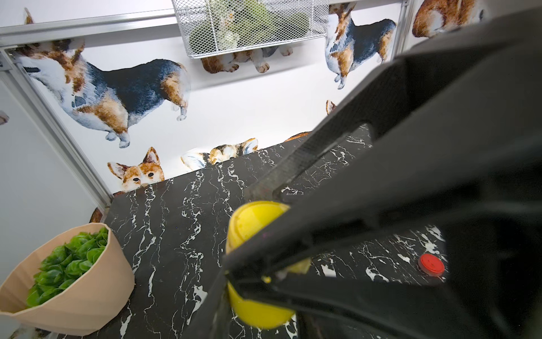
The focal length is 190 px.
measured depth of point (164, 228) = 18.5 in
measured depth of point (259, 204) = 3.2 in
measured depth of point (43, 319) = 9.6 in
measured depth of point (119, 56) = 19.2 in
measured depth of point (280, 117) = 29.3 in
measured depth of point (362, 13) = 26.8 in
